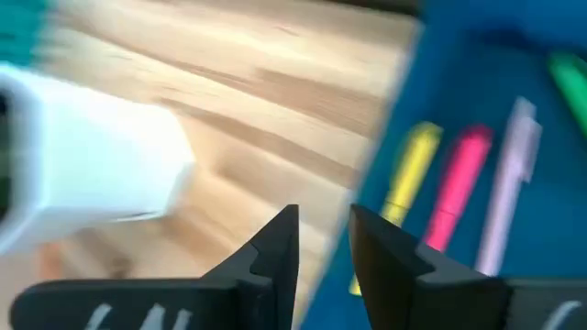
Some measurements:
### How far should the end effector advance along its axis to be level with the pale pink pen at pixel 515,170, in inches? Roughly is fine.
Roughly 3 inches.

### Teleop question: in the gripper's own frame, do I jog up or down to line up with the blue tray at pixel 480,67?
Move the gripper up.

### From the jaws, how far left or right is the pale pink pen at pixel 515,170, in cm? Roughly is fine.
13 centimeters right.

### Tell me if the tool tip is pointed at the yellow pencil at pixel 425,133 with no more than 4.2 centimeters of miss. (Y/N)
N

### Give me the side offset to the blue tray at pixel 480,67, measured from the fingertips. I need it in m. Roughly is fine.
0.12 meters right, more or less.

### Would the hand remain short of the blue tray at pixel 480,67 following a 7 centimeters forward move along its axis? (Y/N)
Y

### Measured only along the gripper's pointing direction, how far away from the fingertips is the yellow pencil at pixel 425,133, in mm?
111 millimeters or so.

